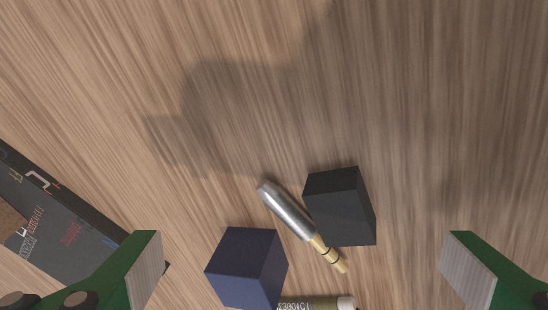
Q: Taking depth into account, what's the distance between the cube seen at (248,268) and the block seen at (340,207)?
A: 5.8 cm.
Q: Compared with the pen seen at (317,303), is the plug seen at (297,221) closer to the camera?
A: Yes.
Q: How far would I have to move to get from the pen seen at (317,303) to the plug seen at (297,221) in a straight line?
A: 7.6 cm.
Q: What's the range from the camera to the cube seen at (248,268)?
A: 13.7 cm.
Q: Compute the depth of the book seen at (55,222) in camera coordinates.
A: 20.7 cm.
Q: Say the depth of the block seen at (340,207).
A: 11.2 cm.
